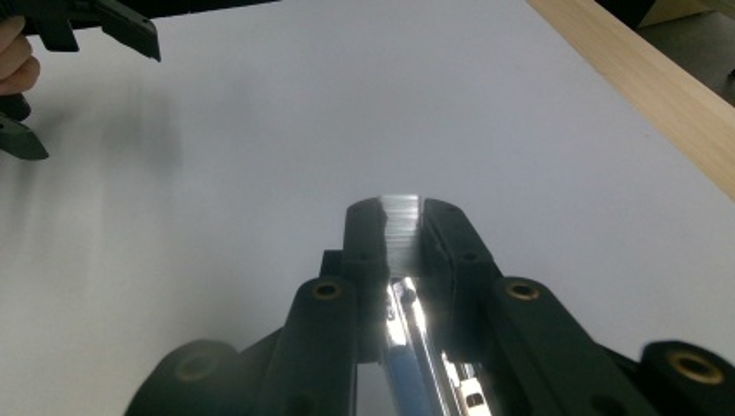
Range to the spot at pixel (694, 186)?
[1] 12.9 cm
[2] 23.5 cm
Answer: 2
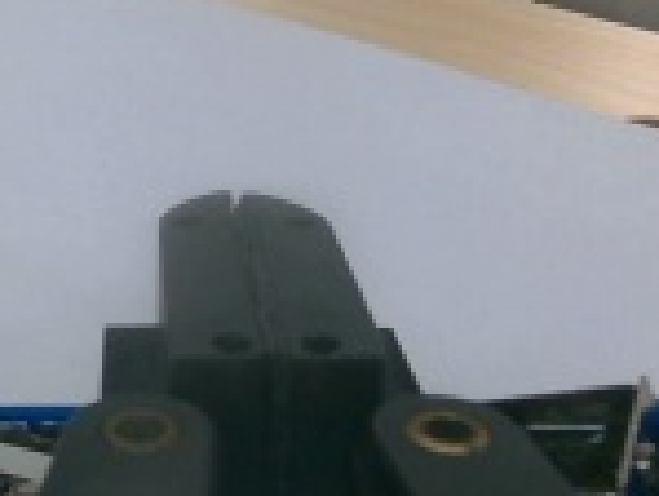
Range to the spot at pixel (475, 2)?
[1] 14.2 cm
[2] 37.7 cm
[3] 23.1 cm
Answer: 2
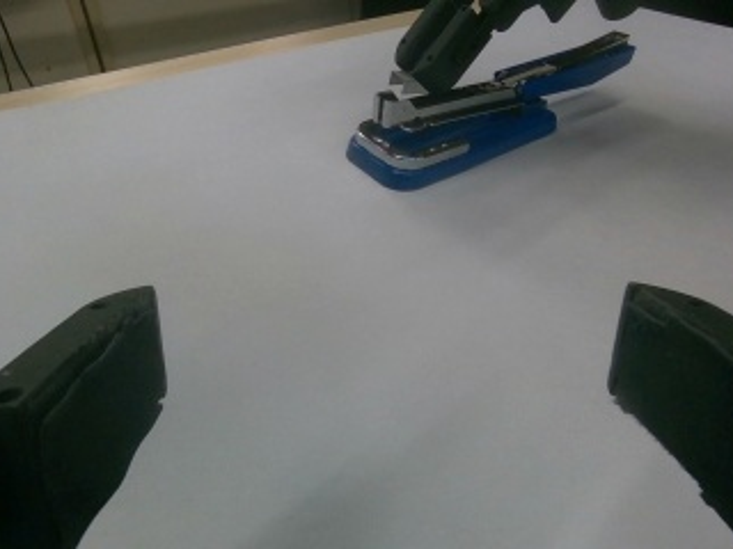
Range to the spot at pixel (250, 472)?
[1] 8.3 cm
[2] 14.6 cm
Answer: 2
